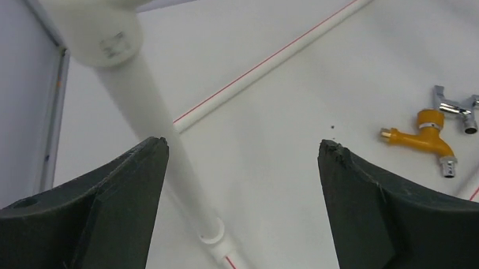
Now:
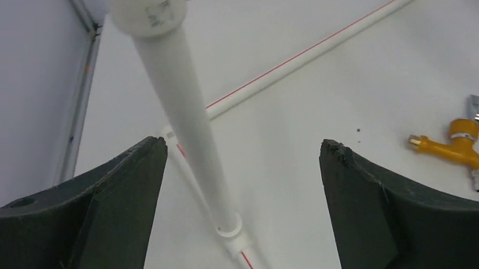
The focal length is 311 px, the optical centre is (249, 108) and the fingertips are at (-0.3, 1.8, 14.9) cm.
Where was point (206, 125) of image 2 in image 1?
[176, 139]
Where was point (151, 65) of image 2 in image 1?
[114, 92]
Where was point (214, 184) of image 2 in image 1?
[190, 194]
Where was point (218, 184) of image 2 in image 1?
[194, 194]
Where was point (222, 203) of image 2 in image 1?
[203, 211]
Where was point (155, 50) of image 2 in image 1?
[115, 78]
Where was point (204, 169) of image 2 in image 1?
[180, 182]
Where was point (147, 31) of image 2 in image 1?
[105, 62]
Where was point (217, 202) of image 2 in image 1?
[197, 211]
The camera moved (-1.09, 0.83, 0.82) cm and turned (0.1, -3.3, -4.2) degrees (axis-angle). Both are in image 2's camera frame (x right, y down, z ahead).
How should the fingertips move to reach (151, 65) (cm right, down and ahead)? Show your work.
Match in image 1: (114, 92)
Lens distortion: small
Without the rotation = (114, 92) rotated by (-0.1, 3.3, 4.2) degrees = (136, 84)
Parallax in y = 84 - 65 = 19 px
Pixels from centre = 84 - 108 = -24 px
Depth = (focal length · move down - pixels from centre · move ahead) / parallax = (311 · 0.83 - (-24) · 0.82) / 19 = (258.13 - (-19.68)) / 19 = 277.81 / 19 = 14.6 cm
Right of the camera = (x - centre x) · depth / focal length = (151 - 249) · 14.6 / 311 = -4.6 cm
Down from the camera = (y - centre y) · depth / focal length = (65 - 108) · 14.6 / 311 = -2.0 cm
Offset = (right, down, depth) - fingertips = (-4.6, -2.0, 14.6) - (-0.3, 1.8, 14.9) = (-4.3, -3.8, -0.3) cm
Between the fingers? no
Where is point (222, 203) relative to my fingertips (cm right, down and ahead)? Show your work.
Match in image 1: (203, 211)
Lens distortion: small
Without the rotation = (203, 211) rotated by (-0.1, 3.3, 4.2) degrees = (214, 208)
Parallax in x = 214 - 222 = -8 px, too small to triangulate
Estimated depth ≈ 30.1 cm
Right of the camera = (x - centre x) · depth / focal length = (222 - 249) · 30.1 / 311 = -2.6 cm
Down from the camera = (y - centre y) · depth / focal length = (203 - 108) · 30.1 / 311 = 9.2 cm
Offset = (right, down, depth) - fingertips = (-2.6, 9.2, 30.1) - (-0.3, 1.8, 14.9) = (-2.3, 7.4, 15.2) cm
Between the fingers? no
